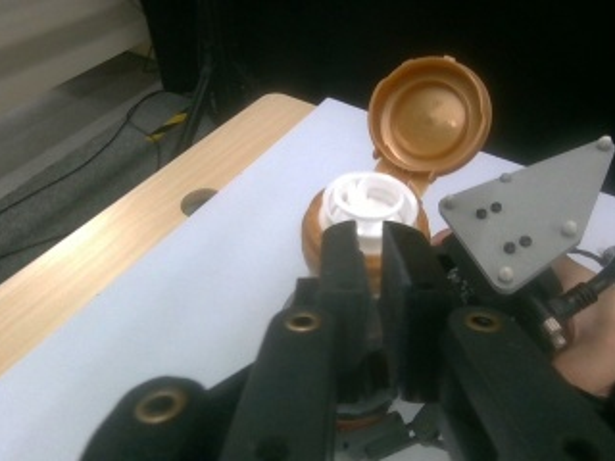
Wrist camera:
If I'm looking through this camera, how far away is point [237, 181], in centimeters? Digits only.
48.8
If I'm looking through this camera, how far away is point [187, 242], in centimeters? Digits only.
42.7
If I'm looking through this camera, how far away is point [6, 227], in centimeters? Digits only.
134.1
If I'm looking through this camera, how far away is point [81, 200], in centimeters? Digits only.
142.4
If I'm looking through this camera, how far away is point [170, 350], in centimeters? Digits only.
35.1
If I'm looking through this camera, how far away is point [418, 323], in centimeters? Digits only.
7.6
